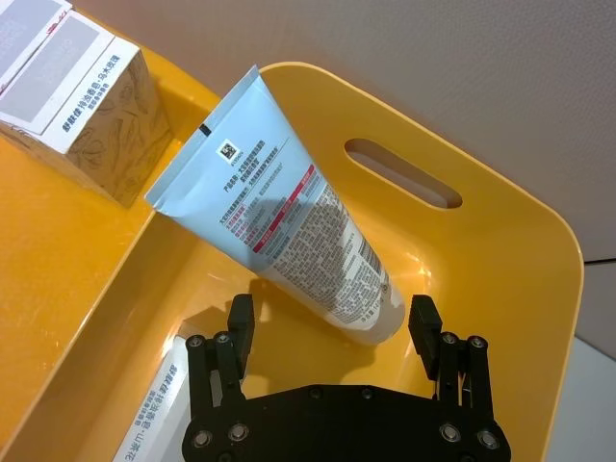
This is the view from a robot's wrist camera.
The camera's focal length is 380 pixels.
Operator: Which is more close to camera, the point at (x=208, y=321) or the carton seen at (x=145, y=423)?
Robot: carton seen at (x=145, y=423)
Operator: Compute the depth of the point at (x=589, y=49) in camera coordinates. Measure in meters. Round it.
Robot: 0.12
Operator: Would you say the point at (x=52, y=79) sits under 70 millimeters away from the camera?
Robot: No
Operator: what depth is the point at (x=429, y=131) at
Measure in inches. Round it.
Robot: 7
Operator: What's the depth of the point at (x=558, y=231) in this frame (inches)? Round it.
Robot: 8
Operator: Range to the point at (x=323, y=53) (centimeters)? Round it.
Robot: 19
